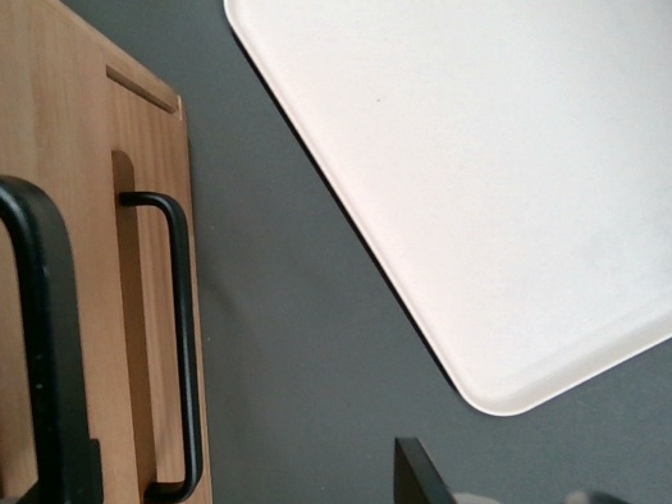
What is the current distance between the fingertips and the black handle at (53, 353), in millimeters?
approx. 71 mm
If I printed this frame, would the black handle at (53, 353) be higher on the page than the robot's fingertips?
yes
